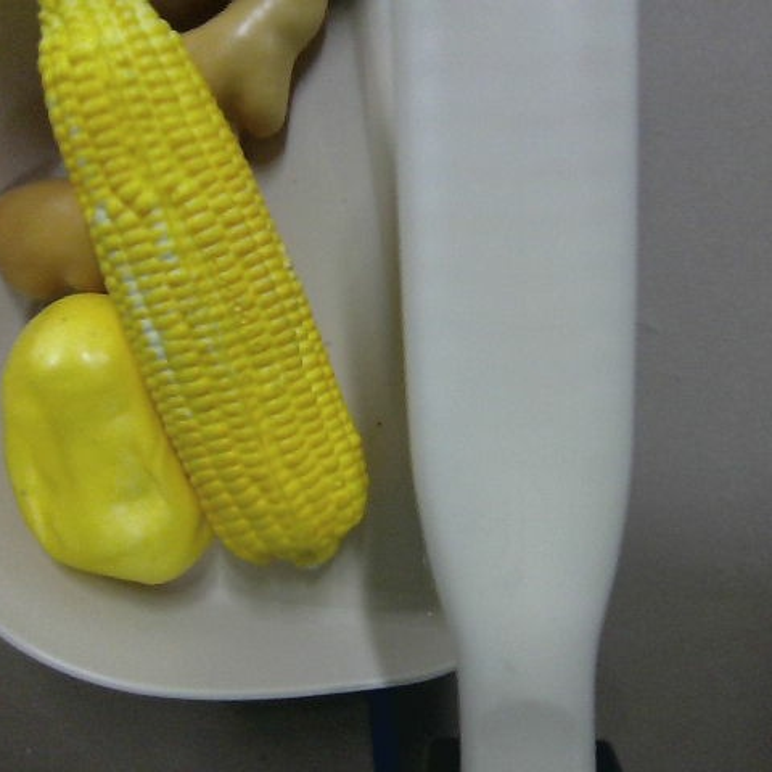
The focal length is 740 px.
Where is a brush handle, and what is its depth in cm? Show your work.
Pixel: (517, 89)
Endpoints: (407, 386), (631, 386)
Apparent size = 631 - 407 = 224 px
Physical size ≈ 3.4 cm
Distance = focal length · physical size / apparent size = 740 · 3.4 / 224 = 11.2 cm
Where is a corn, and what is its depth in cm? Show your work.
Pixel: (205, 290)
Endpoints: (116, 307), (280, 242)
Apparent size = √((280 - 116)² + (307 - 242)²) = 176 px
Physical size ≈ 4.8 cm
Distance = focal length · physical size / apparent size = 740 · 4.8 / 176 = 20.2 cm
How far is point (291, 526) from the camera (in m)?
0.22
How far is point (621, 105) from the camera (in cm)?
10.8
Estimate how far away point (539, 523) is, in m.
0.11
